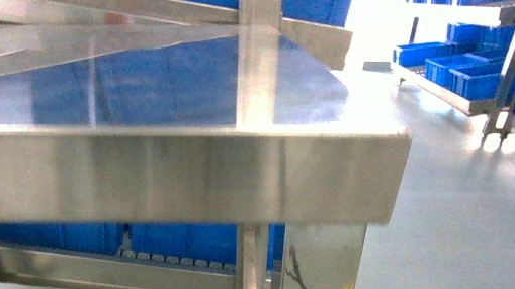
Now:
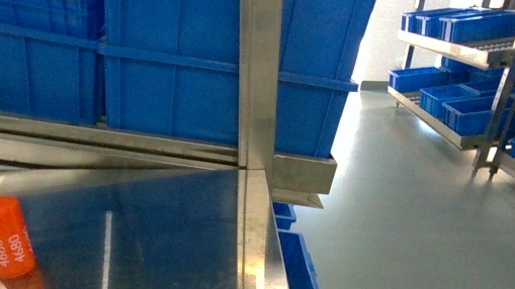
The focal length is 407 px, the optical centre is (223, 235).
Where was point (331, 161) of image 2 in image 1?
[346, 28]
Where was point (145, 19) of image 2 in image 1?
out of view
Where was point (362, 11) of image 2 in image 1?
out of view
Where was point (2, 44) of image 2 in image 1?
out of view
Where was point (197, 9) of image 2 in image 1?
out of view
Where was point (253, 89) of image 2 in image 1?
out of view
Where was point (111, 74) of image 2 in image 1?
out of view
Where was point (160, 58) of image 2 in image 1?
out of view
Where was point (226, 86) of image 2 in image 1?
out of view
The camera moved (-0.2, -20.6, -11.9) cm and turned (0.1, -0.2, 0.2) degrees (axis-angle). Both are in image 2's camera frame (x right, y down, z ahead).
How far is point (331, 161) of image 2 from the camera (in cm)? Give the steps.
Same point in image 1: (346, 28)
Lens distortion: small
Corrected for the turn = (346, 28) rotated by (-0.1, 0.2, -0.2) degrees = (347, 28)
Parallax in y = 28 − 161 = -133 px
Pixels from centre = 28 − 235 = -207 px
Depth = (focal length × move down − pixels from centre × move ahead) ÷ parallax = (407 × (-20.6) − (-207) × (-11.9)) ÷ (-133) = (-8384.2 − 2463.3) ÷ (-133) = -10847.5 ÷ (-133) = 81.6 cm
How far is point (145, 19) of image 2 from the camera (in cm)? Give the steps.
Same point in image 1: out of view, so can't triangulate
Depth ≈ 70.0 cm
